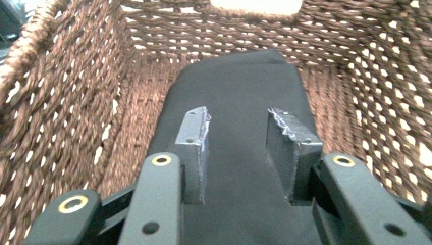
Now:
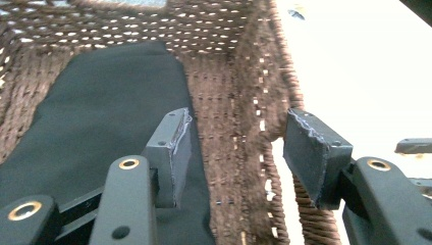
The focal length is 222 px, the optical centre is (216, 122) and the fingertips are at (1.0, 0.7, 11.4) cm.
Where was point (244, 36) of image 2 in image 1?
[370, 47]
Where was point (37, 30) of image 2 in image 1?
[154, 37]
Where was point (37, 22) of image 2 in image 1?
[157, 29]
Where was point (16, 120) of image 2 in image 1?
[133, 128]
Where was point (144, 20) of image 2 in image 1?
[264, 28]
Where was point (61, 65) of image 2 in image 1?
[170, 73]
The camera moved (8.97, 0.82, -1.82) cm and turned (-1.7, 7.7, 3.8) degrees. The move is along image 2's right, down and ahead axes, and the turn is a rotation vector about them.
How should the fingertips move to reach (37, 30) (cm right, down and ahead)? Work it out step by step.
In image 1: (154, 37)
Lens distortion: small
Corrected for the turn = (154, 37) rotated by (1.7, -7.7, -3.8) degrees = (113, 30)
Parallax in x = 113 - 37 = 76 px
Pixels from centre = 113 - 216 = -103 px
Depth = (focal length · move right - pixels from centre · move ahead) / parallax = (222 · 8.97 - (-103) · (-1.82)) / 76 = (1991.34 - 187.46) / 76 = 1803.88 / 76 = 23.7 cm
Right of the camera ≈ -19.3 cm
Down from the camera ≈ -10.0 cm
Offset = (right, down, depth) - fingertips = (-19.3, -10.0, 23.7) - (1.0, 0.7, 11.4) = (-20.3, -10.7, 12.3) cm
Would the fingertips close on that exact spot? no
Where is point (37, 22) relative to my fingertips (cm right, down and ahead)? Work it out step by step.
In image 1: (157, 29)
Lens distortion: small
Corrected for the turn = (157, 29) rotated by (1.7, -7.7, -3.8) degrees = (116, 22)
Parallax in x = 116 - 37 = 79 px
Pixels from centre = 116 - 216 = -100 px
Depth = (focal length · move right - pixels from centre · move ahead) / parallax = (222 · 8.97 - (-100) · (-1.82)) / 79 = (1991.34 - 182) / 79 = 1809.34 / 79 = 22.9 cm
Right of the camera ≈ -18.7 cm
Down from the camera ≈ -10.4 cm
Offset = (right, down, depth) - fingertips = (-18.7, -10.4, 22.9) - (1.0, 0.7, 11.4) = (-19.7, -11.1, 11.5) cm
Would the fingertips close on that exact spot? no
